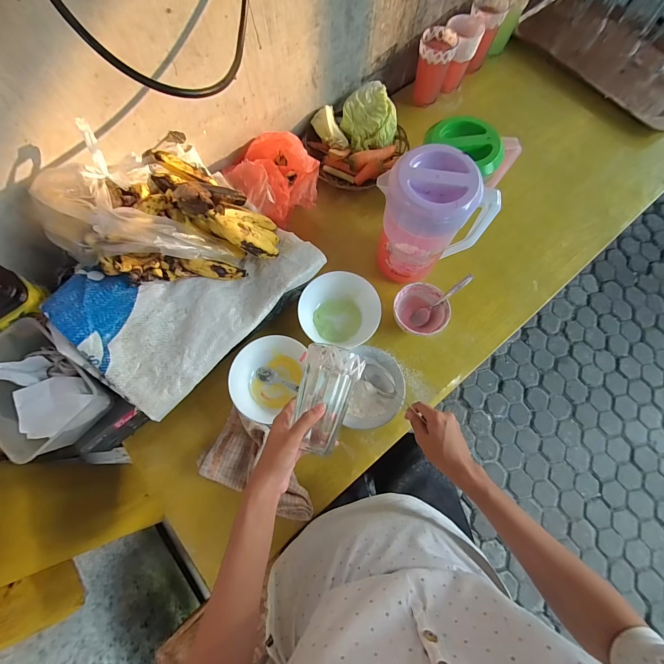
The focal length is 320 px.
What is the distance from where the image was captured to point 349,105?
2.233ft

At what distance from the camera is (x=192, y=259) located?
0.466 metres

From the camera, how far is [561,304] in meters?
1.429

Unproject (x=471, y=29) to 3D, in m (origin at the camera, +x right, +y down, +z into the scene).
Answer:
(0.305, -0.661, 0.702)

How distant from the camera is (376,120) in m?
0.660

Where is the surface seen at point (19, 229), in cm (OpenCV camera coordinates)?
(-45.9, -15.0, 47.1)

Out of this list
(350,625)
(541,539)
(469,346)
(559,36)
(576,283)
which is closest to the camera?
(350,625)

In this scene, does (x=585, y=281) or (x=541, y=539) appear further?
(x=585, y=281)

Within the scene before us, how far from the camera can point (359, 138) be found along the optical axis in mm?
677

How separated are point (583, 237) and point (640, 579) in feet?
4.299

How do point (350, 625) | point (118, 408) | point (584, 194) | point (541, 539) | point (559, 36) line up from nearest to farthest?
point (350, 625), point (541, 539), point (118, 408), point (584, 194), point (559, 36)

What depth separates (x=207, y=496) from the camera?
54.1 cm

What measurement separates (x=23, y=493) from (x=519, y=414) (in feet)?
4.967

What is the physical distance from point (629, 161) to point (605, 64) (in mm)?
358

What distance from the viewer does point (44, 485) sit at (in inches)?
24.11

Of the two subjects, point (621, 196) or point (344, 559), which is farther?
point (621, 196)

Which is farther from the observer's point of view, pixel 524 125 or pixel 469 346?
pixel 524 125

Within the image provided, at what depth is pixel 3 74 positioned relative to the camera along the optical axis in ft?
1.142

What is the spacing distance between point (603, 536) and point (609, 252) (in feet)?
3.993

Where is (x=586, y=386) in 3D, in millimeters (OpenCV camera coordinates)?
(1061, 229, 1340)

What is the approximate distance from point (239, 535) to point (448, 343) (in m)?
0.458

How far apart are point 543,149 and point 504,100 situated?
0.592ft

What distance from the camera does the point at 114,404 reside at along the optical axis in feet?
1.571
